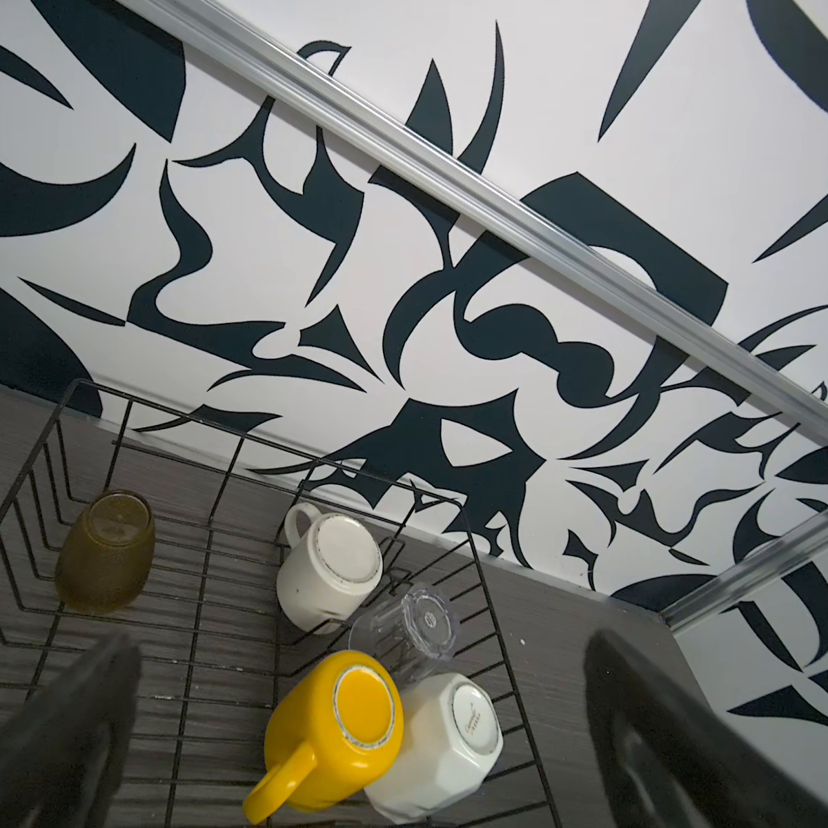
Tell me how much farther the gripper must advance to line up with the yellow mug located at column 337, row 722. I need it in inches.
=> 4.9
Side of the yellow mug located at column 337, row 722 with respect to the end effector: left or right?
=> left
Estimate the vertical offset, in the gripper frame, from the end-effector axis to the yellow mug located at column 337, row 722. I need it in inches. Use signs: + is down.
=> 9.4
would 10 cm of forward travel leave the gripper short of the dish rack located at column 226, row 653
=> Yes
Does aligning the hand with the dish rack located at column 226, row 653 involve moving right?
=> No
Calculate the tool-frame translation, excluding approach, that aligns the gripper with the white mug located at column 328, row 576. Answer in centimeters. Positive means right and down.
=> -2.2, 23.7
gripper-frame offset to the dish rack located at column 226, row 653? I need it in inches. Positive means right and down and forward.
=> -4.6, 12.1, 8.8
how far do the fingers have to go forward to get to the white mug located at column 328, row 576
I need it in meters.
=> 0.244
